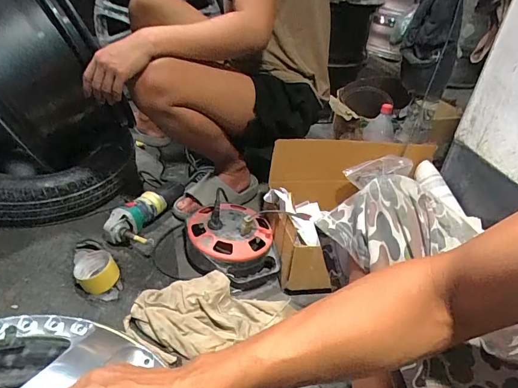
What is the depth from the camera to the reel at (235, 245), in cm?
92.4
